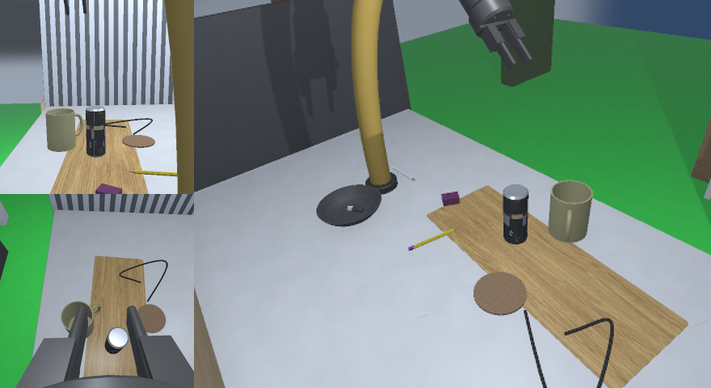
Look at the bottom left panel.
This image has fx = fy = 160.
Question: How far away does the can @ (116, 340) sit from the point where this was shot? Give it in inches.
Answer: 14.5

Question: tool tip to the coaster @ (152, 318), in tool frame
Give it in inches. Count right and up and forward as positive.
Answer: +6.3, -8.0, +13.6

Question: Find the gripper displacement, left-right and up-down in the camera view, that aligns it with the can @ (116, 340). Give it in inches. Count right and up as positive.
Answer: +1.0, -6.6

